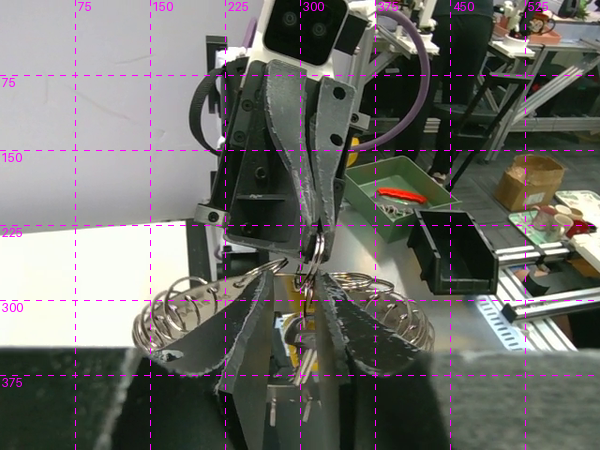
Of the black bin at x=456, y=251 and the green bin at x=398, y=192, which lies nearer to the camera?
the black bin

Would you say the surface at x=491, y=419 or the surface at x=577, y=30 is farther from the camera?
the surface at x=577, y=30

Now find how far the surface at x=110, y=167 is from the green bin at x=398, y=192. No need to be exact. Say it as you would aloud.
sixty-two centimetres

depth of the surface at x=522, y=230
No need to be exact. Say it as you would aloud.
two hundred twenty-five centimetres

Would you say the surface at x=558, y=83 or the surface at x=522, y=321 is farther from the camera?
the surface at x=558, y=83

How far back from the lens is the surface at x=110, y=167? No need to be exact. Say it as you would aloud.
seventy-six centimetres

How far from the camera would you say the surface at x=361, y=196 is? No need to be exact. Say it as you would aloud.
eighty-seven centimetres

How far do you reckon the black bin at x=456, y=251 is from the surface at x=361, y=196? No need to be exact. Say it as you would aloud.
twenty-two centimetres

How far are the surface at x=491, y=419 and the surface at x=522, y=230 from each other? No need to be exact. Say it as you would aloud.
two hundred fifty-four centimetres

